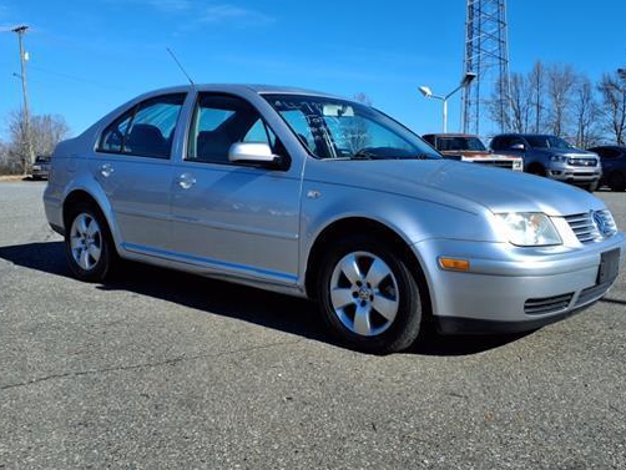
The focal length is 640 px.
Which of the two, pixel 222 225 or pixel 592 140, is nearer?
pixel 222 225

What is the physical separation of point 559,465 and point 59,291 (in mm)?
4361

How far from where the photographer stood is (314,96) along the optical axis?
4.92m

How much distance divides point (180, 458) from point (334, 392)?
90 centimetres

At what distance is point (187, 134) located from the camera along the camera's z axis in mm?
4895

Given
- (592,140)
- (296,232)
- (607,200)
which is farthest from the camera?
(592,140)

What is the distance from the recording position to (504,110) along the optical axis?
205 ft

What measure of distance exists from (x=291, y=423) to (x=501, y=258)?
1349mm

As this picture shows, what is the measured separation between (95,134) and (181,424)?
11.9 feet

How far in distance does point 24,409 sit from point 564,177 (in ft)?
55.2

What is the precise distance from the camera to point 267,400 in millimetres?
3106

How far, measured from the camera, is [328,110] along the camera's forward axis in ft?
15.4

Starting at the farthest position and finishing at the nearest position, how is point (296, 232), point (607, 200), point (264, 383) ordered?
1. point (607, 200)
2. point (296, 232)
3. point (264, 383)

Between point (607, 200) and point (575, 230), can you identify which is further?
point (607, 200)

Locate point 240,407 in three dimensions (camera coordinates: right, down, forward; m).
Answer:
(-0.34, 0.81, 3.04)

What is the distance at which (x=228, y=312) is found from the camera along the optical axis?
4.75 m

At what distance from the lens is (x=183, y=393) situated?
3224 millimetres

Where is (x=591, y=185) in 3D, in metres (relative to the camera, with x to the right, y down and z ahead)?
(7.97, -1.43, 18.27)

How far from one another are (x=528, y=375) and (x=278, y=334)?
5.17 feet

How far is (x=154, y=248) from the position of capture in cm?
502

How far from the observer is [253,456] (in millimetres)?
2560

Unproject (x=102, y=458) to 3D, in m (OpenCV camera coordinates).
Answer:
(-0.84, 0.89, 2.59)

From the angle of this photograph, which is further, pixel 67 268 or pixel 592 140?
pixel 592 140
